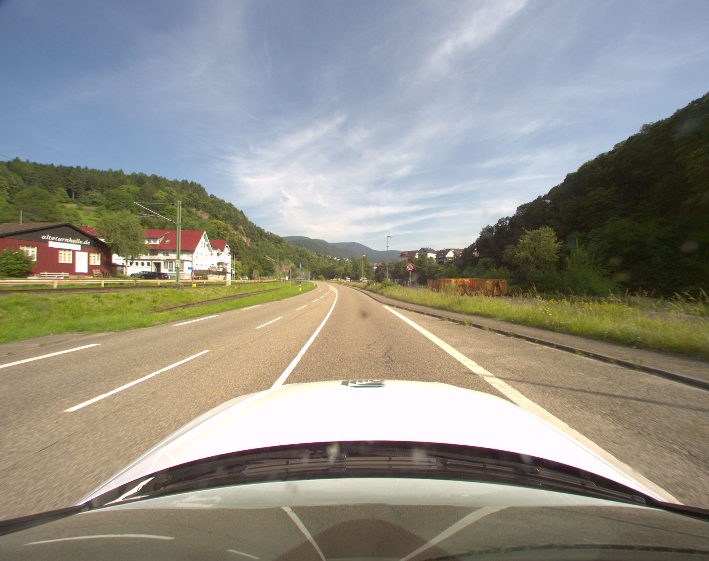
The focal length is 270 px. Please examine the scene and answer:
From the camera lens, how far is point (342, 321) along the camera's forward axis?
10.8m

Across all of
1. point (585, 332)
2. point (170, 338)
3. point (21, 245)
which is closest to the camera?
point (585, 332)

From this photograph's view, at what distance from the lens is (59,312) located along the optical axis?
1112cm

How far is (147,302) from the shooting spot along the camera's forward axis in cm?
1715

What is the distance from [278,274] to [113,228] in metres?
36.3

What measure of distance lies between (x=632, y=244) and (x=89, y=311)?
95681 millimetres

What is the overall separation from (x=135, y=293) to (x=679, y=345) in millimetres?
25579

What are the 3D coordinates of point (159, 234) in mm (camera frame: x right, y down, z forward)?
(-46513, -10066, 61718)

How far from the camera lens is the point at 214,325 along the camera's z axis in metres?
10.4

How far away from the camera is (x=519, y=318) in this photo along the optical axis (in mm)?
8774

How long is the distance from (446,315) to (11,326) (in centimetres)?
1563

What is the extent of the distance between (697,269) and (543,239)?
57.2m

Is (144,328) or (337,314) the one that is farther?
(337,314)

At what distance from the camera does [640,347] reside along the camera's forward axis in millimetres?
5477

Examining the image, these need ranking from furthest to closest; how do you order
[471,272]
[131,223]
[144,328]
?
[471,272], [131,223], [144,328]

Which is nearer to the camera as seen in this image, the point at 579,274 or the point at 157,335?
the point at 157,335

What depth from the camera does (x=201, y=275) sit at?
57515mm

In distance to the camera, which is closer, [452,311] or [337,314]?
[452,311]

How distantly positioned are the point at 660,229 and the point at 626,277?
1398 centimetres

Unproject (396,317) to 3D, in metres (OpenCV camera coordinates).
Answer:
(1.60, 1.66, 11.54)

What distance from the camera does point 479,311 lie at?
10774 millimetres

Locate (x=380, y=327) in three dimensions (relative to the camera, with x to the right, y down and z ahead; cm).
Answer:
(71, 165, 909)

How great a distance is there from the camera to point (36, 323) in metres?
9.80
